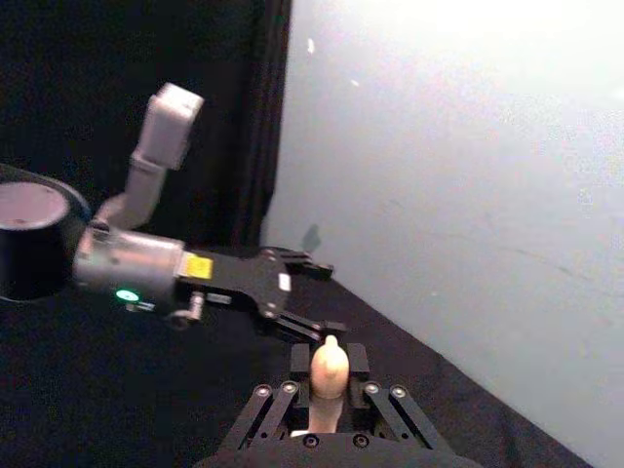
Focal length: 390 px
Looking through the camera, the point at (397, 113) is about 24 inches away.
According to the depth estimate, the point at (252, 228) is 39 inches from the camera.
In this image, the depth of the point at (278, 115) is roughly 37 inches.
